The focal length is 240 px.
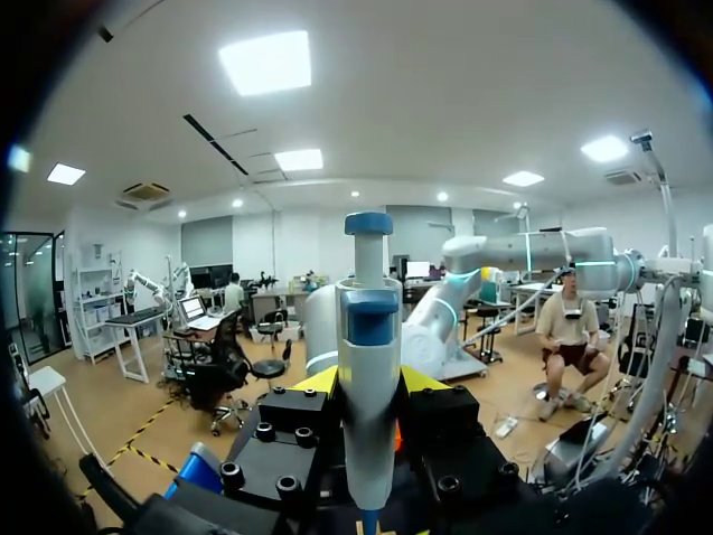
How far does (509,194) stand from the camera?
406.8 centimetres

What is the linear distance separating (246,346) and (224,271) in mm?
2510

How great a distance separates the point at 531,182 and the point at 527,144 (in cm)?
165.6

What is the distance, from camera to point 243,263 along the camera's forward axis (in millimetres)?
5018

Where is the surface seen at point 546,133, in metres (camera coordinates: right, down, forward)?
(2.104, -1.560, 1.697)

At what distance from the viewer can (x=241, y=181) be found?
336.6 cm

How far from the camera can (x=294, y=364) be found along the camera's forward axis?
274.1cm

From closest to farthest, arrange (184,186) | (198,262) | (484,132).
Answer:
(484,132) → (184,186) → (198,262)

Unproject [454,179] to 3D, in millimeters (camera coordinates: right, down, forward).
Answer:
(1758, -1612, 3829)

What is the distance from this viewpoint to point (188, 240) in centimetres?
494.0

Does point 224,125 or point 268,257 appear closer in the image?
point 224,125

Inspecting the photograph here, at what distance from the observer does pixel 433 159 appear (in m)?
3.056

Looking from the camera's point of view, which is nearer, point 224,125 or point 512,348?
point 224,125

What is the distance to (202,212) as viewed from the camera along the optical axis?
13.963 feet

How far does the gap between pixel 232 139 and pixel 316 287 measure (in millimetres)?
2726

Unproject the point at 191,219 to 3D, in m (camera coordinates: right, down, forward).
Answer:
(-4.049, -1.214, 4.740)

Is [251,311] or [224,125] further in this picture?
[251,311]

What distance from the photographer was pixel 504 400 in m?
1.549

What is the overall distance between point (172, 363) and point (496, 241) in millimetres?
3164

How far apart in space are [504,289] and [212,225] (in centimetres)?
656.7

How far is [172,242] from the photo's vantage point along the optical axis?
4.708m

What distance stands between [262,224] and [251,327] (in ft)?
7.660

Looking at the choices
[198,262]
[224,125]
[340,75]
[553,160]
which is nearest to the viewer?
[340,75]
